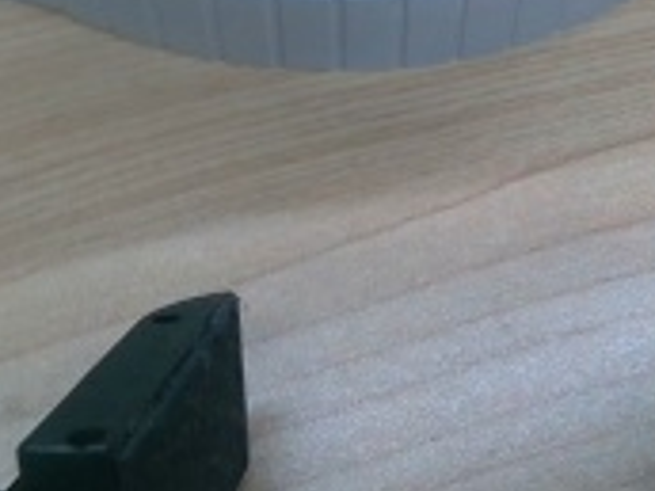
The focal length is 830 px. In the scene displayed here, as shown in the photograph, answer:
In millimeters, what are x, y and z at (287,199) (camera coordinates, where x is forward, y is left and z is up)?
(128, 6, 7)

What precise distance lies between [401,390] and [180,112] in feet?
0.197

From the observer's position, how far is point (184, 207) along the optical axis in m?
0.128

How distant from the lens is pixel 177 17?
141 millimetres

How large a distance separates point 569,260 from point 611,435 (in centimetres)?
2.8

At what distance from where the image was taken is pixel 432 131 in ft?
0.445

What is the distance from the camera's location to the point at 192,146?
135 mm

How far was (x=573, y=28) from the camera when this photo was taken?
0.486ft

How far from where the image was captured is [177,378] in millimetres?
76

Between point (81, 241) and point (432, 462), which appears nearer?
point (432, 462)

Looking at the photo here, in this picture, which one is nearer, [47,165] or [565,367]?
[565,367]

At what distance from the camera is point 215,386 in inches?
3.27

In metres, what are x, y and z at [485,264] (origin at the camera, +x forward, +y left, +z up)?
(0.121, -0.024, -0.003)

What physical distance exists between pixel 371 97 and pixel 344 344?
0.153ft

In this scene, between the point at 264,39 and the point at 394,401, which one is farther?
the point at 264,39

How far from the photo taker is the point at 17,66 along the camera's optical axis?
5.72 inches

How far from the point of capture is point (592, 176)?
130 millimetres

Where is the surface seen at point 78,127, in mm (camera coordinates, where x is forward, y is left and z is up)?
(138, 39, 18)

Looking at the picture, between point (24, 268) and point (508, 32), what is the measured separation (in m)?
0.087

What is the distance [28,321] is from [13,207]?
0.066 feet
